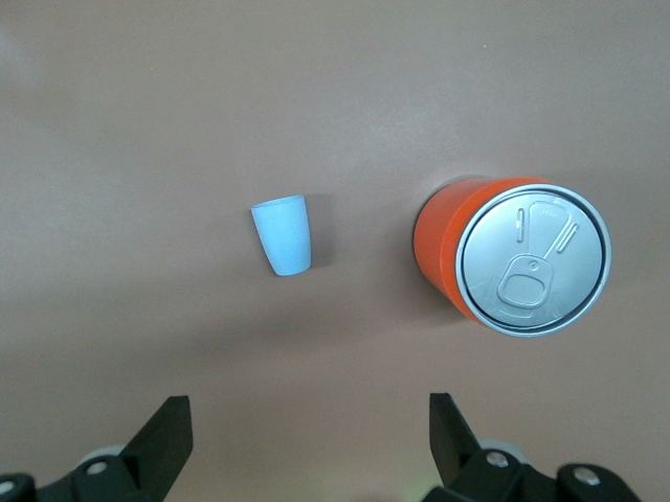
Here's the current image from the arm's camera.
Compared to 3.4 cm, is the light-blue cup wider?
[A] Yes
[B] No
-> [A]
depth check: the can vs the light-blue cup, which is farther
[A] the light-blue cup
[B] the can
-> [A]
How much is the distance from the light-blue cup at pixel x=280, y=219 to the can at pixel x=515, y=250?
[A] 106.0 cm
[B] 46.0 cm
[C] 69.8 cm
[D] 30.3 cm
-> [D]
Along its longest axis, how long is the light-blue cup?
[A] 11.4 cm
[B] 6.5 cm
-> [A]
